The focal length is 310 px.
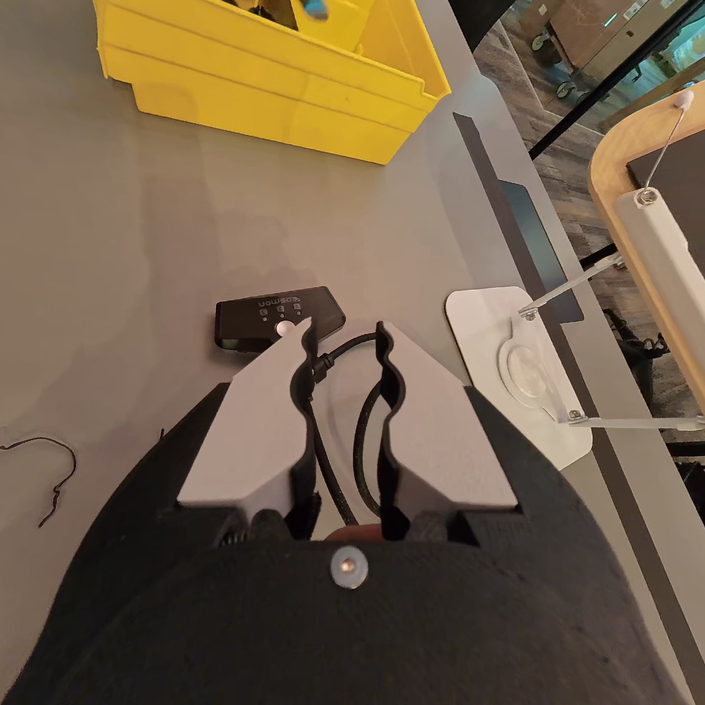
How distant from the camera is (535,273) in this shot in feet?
1.54

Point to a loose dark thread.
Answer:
[75,461]

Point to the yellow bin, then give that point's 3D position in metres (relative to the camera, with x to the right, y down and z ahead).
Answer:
(257, 87), at (-0.083, -0.230, 0.268)

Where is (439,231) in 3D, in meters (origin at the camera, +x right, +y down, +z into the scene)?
(0.111, -0.156, 0.402)

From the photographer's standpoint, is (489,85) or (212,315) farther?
(489,85)

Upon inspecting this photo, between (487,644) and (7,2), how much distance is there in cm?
49.0

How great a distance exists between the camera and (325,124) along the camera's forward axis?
12.51 inches

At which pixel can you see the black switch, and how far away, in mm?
(265, 315), 233 mm

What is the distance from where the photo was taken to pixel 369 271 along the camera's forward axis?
0.33 m

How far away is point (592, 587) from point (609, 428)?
487 mm

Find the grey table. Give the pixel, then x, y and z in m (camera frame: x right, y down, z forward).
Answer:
[97,243], at (-0.186, -0.080, 0.222)

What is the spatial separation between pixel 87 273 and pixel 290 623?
263 mm

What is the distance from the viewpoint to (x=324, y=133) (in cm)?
32.8

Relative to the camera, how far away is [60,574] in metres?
0.16

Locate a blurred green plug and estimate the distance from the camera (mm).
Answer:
(312,0), 237 mm

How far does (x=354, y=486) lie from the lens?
24.9cm

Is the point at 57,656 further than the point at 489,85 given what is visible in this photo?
No

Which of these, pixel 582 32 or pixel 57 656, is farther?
pixel 582 32

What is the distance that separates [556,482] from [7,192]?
341 millimetres

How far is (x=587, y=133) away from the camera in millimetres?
2968

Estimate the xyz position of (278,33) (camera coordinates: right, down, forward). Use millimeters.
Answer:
(-56, -240, 232)

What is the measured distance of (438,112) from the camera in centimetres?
49.8
